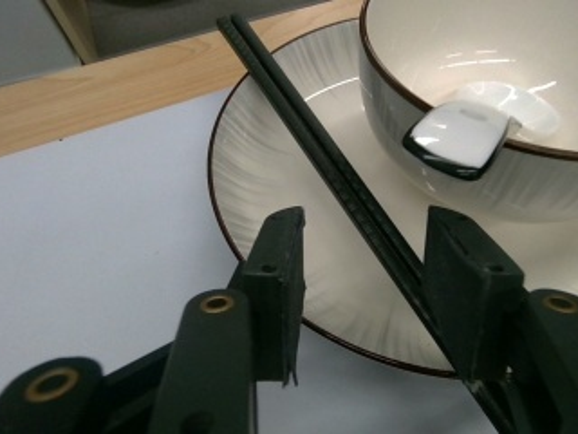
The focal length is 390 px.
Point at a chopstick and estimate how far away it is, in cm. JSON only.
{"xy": [392, 250], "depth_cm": 10.8}
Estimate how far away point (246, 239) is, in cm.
13.6
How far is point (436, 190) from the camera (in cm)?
12.6
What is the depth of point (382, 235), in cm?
11.3
